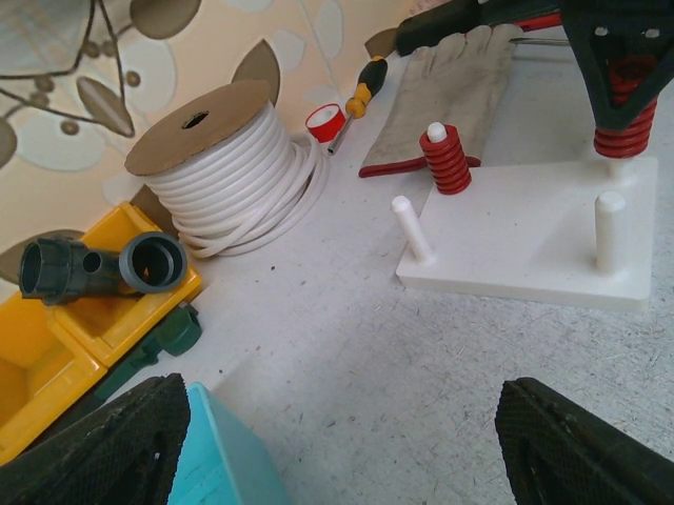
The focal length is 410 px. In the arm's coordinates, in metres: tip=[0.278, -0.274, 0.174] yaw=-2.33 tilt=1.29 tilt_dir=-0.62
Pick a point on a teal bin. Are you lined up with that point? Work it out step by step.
Teal bin: at (202, 483)
Spot straight below the gripper: below the picture
Error right in the picture ≈ -0.186 m
Error up in the picture ≈ 0.049 m
Picture right, in the arm's axes = (cos(yaw), sin(yaw)) = (cos(-2.33), sin(-2.33)) = (-0.688, -0.725)
Picture up, in the arm's axes = (-sin(yaw), cos(yaw)) = (0.725, -0.688)
Move = error right × picture right + error up × picture up = -0.186 × (-0.688, -0.725) + 0.049 × (0.725, -0.688) = (0.163, 0.101) m
Goal = tip + move = (0.278, -0.274) + (0.163, 0.101) = (0.441, -0.173) m
Distance to move = √(0.163² + 0.101²) = 0.192 m
Lined up (within 0.02 m)? 0.192 ≥ 0.02, so no
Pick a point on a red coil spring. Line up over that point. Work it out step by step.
Red coil spring: at (445, 157)
Spot straight below the gripper: below the picture
Error right in the picture ≈ 0.036 m
Error up in the picture ≈ 0.237 m
Picture right, in the arm's axes = (cos(yaw), sin(yaw)) = (cos(-2.33), sin(-2.33)) = (-0.688, -0.725)
Picture up, in the arm's axes = (-sin(yaw), cos(yaw)) = (0.725, -0.688)
Move = error right × picture right + error up × picture up = 0.036 × (-0.688, -0.725) + 0.237 × (0.725, -0.688) = (0.147, -0.189) m
Goal = tip + move = (0.278, -0.274) + (0.147, -0.189) = (0.425, -0.463) m
Distance to move = √(0.147² + (-0.189)²) = 0.239 m
Lined up already (within 0.02 m)? 0.239 ≥ 0.02, so no
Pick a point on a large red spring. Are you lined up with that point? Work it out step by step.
Large red spring: at (628, 142)
Spot straight below the gripper: below the picture
Error right in the picture ≈ 0.138 m
Error up in the picture ≈ 0.180 m
Picture right, in the arm's axes = (cos(yaw), sin(yaw)) = (cos(-2.33), sin(-2.33)) = (-0.688, -0.725)
Picture up, in the arm's axes = (-sin(yaw), cos(yaw)) = (0.725, -0.688)
Move = error right × picture right + error up × picture up = 0.138 × (-0.688, -0.725) + 0.180 × (0.725, -0.688) = (0.036, -0.224) m
Goal = tip + move = (0.278, -0.274) + (0.036, -0.224) = (0.314, -0.498) m
Distance to move = √(0.036² + (-0.224)²) = 0.227 m
Lined up (within 0.02 m)? 0.227 ≥ 0.02, so no
